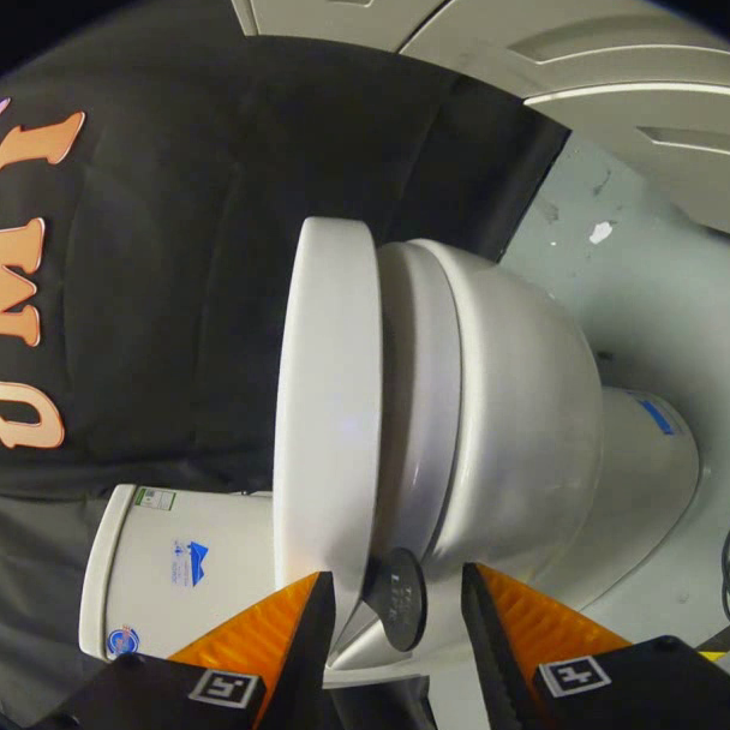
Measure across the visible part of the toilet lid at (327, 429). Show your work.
Real size: about 3.8 cm
Opposite edges: (276, 427), (379, 432)
Size in the image = sqrt((379 - 276)^2 + (432 - 427)^2) = 103 px
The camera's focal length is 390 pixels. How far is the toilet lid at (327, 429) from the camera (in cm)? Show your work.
Distance from the camera = focal length * real size / size in the image = 390 * 3.8 / 103 = 14.4 cm
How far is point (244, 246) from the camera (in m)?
0.771
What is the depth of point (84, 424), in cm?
100.5
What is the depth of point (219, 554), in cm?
49.7
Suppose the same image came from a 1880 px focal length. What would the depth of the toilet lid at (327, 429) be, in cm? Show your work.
Distance from the camera = focal length * real size / size in the image = 1880 * 3.8 / 103 = 69.4 cm
